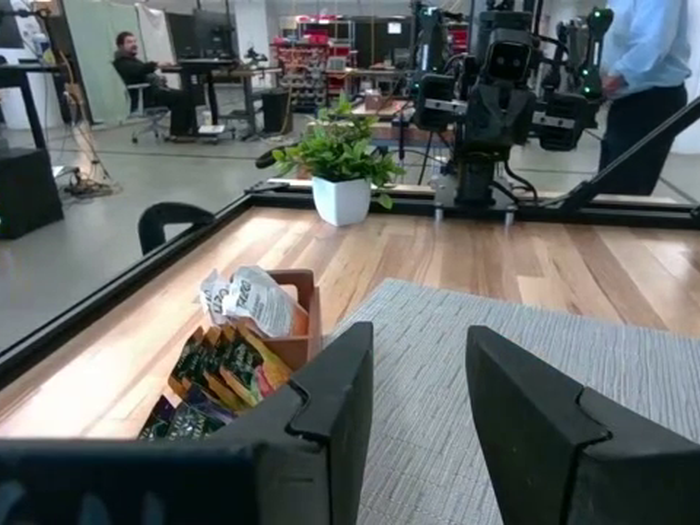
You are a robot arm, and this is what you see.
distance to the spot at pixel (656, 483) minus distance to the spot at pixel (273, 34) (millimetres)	-4973
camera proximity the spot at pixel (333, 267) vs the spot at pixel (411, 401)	spot at pixel (411, 401)
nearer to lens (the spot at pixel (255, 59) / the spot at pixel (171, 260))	spot at pixel (171, 260)
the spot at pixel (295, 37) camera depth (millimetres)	4762
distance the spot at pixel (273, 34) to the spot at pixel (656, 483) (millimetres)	5587
